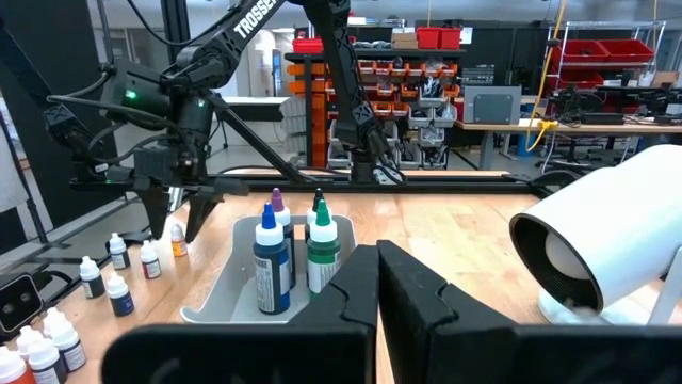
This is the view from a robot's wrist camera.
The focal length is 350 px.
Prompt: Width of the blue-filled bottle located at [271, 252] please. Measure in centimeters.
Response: 3.3 centimeters.

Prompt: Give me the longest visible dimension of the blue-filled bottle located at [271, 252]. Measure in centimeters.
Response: 11.5 centimeters.

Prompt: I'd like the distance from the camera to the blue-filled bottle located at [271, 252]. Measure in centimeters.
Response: 34.0 centimeters.

